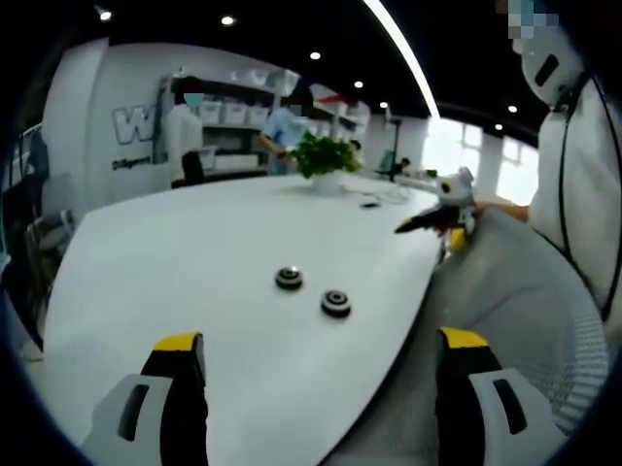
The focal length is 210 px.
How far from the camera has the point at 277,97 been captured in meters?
2.192

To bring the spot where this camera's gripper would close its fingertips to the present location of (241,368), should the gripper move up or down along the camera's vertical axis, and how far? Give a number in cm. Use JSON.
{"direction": "down", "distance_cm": 7.7}

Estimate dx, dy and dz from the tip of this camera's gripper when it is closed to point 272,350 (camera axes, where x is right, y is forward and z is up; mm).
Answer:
(-53, 87, -67)

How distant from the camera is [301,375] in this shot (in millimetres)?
178

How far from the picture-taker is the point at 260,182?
1208 mm

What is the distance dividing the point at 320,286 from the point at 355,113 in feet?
15.728

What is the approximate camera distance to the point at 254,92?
2069mm

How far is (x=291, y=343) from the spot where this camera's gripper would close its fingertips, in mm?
124

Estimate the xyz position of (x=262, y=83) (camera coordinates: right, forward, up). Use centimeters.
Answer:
(-68.3, 202.0, 197.1)

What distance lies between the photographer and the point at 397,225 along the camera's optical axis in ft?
2.189

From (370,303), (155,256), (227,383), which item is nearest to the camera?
(227,383)

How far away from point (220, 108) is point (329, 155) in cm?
176.5

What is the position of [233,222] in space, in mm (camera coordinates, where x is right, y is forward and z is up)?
(-231, 542, 43)

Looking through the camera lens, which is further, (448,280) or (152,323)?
(448,280)

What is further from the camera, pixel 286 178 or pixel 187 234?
pixel 286 178

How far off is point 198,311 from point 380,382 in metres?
0.242

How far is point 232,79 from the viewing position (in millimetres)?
1713

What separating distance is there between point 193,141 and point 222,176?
1361mm

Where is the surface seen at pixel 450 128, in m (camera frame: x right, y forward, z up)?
(3.356, 3.860, 2.755)

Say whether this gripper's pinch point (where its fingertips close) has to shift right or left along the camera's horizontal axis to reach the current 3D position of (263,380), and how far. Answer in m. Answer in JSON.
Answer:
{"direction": "left", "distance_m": 0.056}

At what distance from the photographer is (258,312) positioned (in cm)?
25.7

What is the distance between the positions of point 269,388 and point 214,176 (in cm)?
282.5

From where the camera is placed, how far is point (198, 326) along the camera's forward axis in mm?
212

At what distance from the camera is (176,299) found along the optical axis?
245 mm

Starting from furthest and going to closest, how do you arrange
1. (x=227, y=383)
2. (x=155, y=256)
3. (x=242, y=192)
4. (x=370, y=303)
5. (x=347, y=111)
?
(x=347, y=111) → (x=242, y=192) → (x=155, y=256) → (x=370, y=303) → (x=227, y=383)

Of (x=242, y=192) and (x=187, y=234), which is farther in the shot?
(x=242, y=192)

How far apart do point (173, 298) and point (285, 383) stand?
0.205 meters
